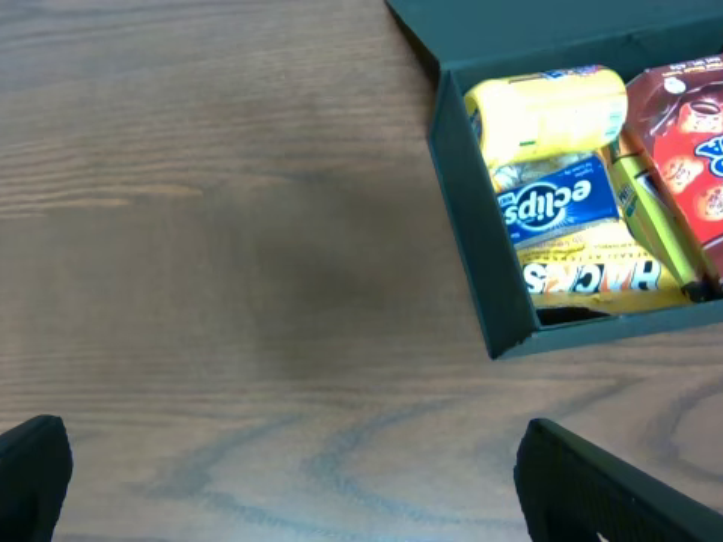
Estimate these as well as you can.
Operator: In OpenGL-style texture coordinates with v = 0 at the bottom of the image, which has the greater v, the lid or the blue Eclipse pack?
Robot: the lid
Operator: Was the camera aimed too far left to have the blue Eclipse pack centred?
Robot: yes
